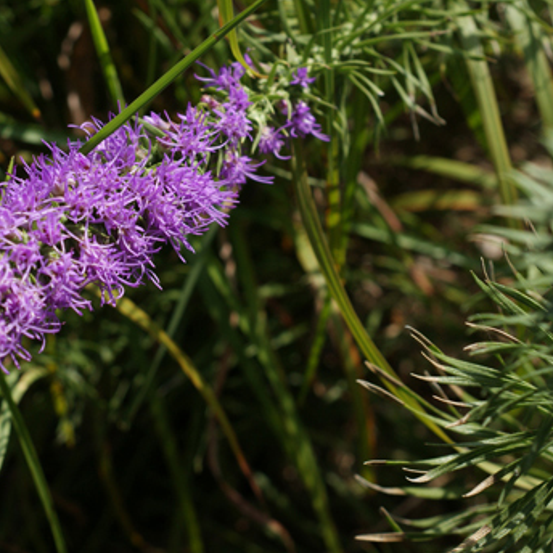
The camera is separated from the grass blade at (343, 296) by 20 centimetres.
